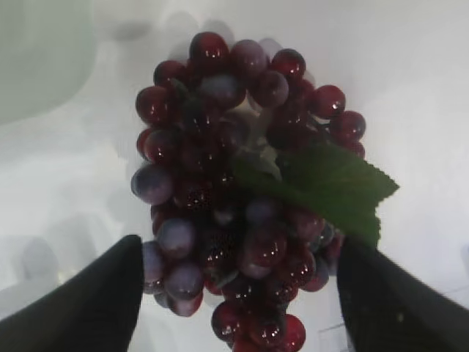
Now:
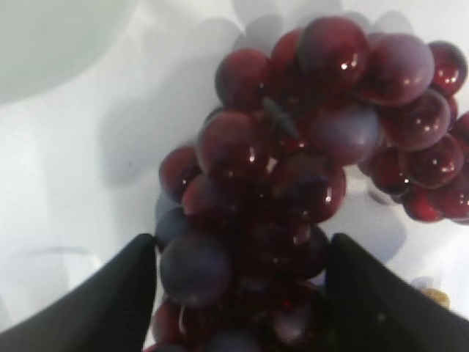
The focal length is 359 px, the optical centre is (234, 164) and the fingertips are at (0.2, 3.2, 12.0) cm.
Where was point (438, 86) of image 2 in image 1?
[285, 73]
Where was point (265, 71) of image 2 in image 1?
[180, 70]
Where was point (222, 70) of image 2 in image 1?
[157, 69]
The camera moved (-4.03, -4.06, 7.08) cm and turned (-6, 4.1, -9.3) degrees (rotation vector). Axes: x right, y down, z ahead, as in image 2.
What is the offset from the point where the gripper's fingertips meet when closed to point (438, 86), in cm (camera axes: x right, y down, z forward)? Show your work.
Same point in image 1: (285, 73)
Lens distortion: small
Corrected for the turn = (285, 73) rotated by (6, -4.1, 9.3) degrees = (278, 41)
Shift in x = 278 - 438 = -160 px
Pixels from centre = 278 - 234 = 44 px
Depth = (focal length · move right - pixels from centre · move ahead) / shift = (359 · (-4.03) - 44 · 7.08) / (-160) = (-1446.77 - 311.52) / (-160) = -1758.29 / (-160) = 11.0 cm
Right of the camera = (x - centre x) · depth / focal length = (438 - 234) · 11.0 / 359 = 6.3 cm
Down from the camera = (y - centre y) · depth / focal length = (86 - 164) · 11.0 / 359 = -2.4 cm
Offset = (right, down, depth) - fingertips = (6.3, -2.4, 11.0) - (0.2, 3.2, 12.0) = (6.1, -5.6, -1.0) cm
Between the fingers? no
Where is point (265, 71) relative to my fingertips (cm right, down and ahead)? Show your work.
Same point in image 1: (180, 70)
Lens distortion: small
Corrected for the turn = (180, 70) rotated by (6, -4.1, 9.3) degrees = (171, 17)
Shift in x = 171 - 265 = -94 px
Pixels from centre = 171 - 234 = -63 px
Depth = (focal length · move right - pixels from centre · move ahead) / shift = (359 · (-4.03) - (-63) · 7.08) / (-94) = (-1446.77 - (-446.04)) / (-94) = -1000.73 / (-94) = 10.6 cm
Right of the camera = (x - centre x) · depth / focal length = (265 - 234) · 10.6 / 359 = 0.9 cm
Down from the camera = (y - centre y) · depth / focal length = (71 - 164) · 10.6 / 359 = -2.7 cm
Offset = (right, down, depth) - fingertips = (0.9, -2.7, 10.6) - (0.2, 3.2, 12.0) = (0.7, -5.9, -1.4) cm
Between the fingers? no
